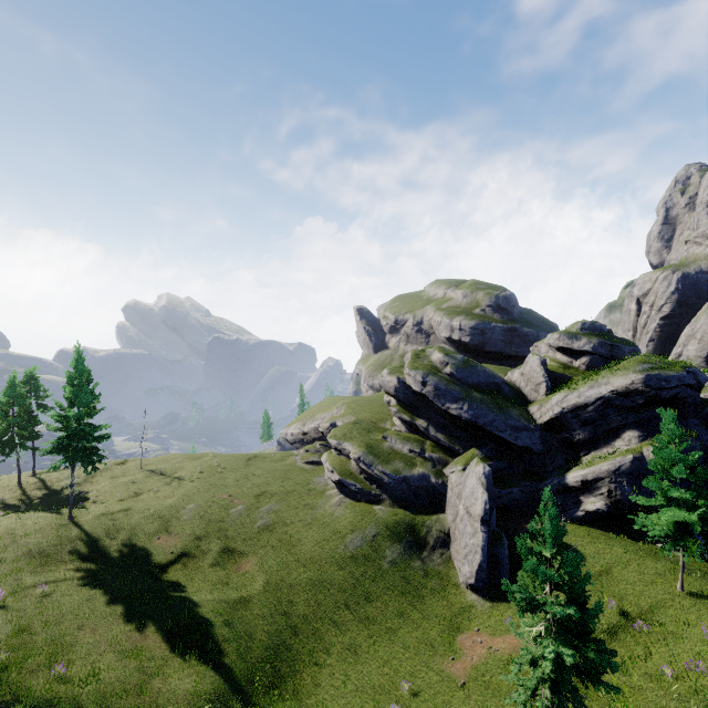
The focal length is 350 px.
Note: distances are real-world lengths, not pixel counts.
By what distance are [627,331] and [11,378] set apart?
299 ft

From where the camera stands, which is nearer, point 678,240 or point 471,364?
point 471,364

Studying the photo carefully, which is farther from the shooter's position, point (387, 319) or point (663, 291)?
point (387, 319)

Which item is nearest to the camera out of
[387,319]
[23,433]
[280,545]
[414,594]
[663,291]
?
[414,594]

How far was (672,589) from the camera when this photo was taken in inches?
829

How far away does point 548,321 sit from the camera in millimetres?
68250

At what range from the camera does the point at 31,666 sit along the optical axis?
17000mm

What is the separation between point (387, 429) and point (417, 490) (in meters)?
9.66

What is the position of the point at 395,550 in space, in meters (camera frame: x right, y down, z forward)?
(3.48, 16.47, 29.69)

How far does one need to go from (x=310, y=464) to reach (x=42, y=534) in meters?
27.0

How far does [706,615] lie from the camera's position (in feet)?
62.4

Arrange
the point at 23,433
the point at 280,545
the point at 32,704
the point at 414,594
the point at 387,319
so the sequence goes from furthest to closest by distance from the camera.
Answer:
the point at 387,319 → the point at 23,433 → the point at 280,545 → the point at 414,594 → the point at 32,704

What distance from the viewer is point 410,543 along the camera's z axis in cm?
3056

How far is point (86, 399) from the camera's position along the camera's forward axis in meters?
30.4

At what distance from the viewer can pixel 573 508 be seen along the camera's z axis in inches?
1164

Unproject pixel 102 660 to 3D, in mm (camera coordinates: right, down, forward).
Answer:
(-12841, 15664, 18062)

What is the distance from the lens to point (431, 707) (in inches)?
712

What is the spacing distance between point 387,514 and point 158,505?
2289 cm

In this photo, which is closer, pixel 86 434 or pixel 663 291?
pixel 86 434

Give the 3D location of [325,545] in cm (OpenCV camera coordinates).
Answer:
(-240, 1636, 3017)

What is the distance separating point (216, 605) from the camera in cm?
2355

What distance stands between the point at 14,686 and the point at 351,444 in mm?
28413

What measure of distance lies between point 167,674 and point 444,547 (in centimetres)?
2131
